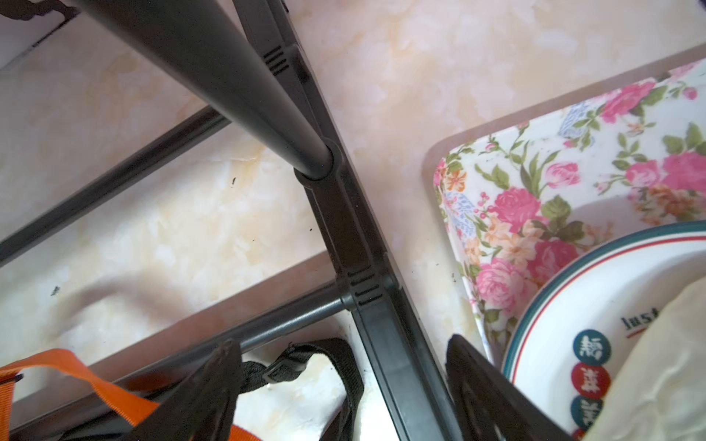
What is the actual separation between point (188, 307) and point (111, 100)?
0.23 meters

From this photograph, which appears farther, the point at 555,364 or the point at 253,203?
the point at 253,203

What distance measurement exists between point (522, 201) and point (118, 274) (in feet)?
1.15

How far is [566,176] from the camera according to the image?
163 millimetres

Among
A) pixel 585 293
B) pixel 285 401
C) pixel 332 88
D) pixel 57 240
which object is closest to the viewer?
pixel 585 293

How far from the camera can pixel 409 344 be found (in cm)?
14.2

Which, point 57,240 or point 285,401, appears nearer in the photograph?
point 285,401

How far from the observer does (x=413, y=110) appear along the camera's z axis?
0.19 m

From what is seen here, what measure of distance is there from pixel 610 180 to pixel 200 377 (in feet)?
0.78

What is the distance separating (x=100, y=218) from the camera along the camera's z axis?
0.828 ft

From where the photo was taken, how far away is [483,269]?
0.17 m

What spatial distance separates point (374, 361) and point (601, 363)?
0.417 ft

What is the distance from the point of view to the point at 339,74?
0.691ft

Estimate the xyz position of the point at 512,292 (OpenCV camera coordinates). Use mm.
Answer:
(110, 49, 161)

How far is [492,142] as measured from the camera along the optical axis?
16.6cm

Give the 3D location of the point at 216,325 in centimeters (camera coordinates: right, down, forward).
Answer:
(-10.6, 8.9, 20.7)

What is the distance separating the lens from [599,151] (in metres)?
0.16
